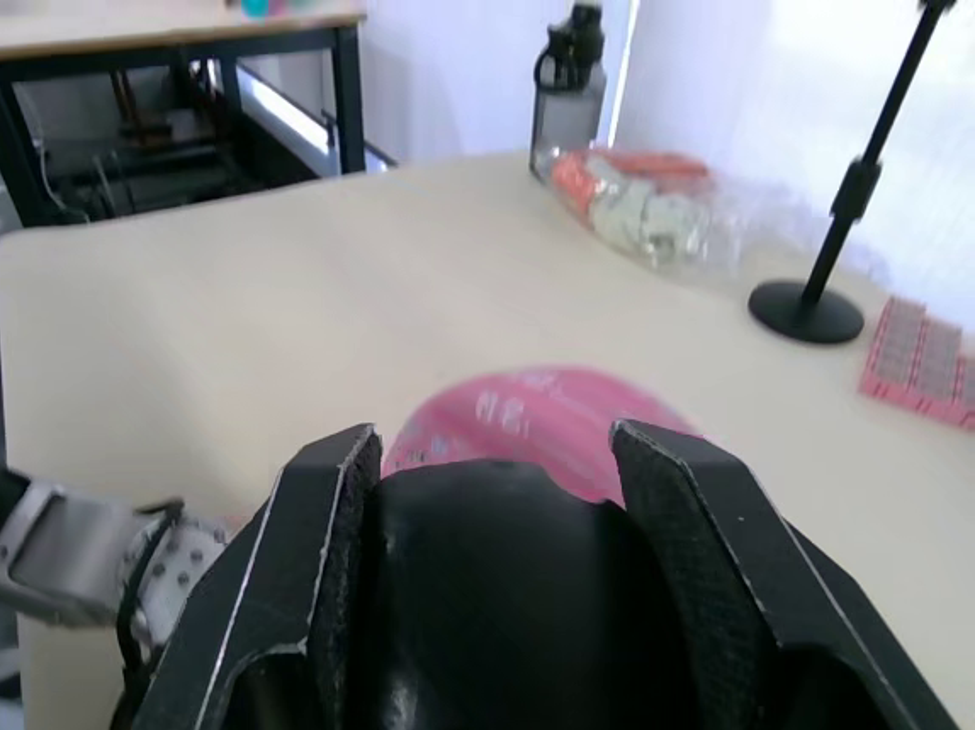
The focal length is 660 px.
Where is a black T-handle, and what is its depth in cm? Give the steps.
Position in the image: (510, 635)
Edges: (357, 637), (681, 637)
Apparent span = 681 - 357 = 324 px
Actual span ≈ 3.4 cm
Depth = focal length × actual span / apparent span = 660 × 3.4 / 324 = 6.9 cm
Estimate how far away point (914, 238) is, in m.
0.71
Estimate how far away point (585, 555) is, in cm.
7.6
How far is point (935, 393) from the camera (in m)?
0.54
